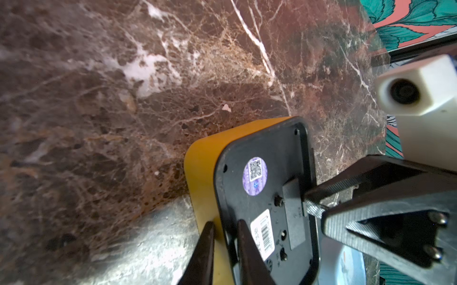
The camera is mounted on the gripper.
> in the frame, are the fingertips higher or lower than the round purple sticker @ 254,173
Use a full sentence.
The fingertips are lower in the frame.
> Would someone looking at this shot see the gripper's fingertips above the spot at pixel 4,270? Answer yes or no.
Yes.
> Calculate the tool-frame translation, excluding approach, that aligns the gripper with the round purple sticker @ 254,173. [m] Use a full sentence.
In the gripper's frame, pointing the fingers straight at the round purple sticker @ 254,173 calls for a shift of 0.019m to the right and 0.023m up.
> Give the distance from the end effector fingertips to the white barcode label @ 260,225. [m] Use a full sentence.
The white barcode label @ 260,225 lies roughly 0.028m from the fingertips.
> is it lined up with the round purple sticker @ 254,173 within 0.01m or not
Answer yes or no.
no
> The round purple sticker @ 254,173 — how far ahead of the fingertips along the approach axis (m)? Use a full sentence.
Ignoring sideways offset, the round purple sticker @ 254,173 is ahead of the fingertips along the gripper's axis by 0.020m.
